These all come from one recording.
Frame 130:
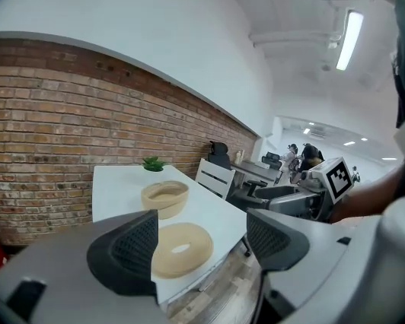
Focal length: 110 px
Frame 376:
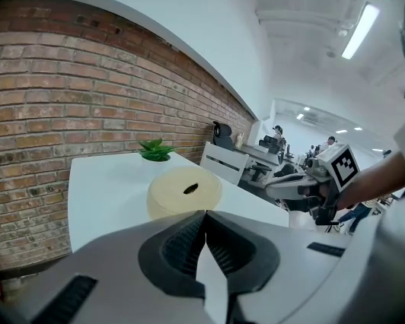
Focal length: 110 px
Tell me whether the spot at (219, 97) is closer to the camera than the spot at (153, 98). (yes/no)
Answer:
no
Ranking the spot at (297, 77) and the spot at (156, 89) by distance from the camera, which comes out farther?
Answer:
spot at (297, 77)
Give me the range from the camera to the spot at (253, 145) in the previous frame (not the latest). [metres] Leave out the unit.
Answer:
2.82
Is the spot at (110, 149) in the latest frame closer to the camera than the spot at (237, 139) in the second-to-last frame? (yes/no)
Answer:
yes
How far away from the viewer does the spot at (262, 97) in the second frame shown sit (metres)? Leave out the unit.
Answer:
2.10
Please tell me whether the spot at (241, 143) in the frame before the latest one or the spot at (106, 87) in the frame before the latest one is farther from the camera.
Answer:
spot at (241, 143) in the frame before the latest one
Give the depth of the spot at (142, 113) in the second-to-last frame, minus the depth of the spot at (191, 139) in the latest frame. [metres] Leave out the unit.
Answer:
-0.31
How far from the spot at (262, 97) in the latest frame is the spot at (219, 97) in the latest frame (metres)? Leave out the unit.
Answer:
1.61
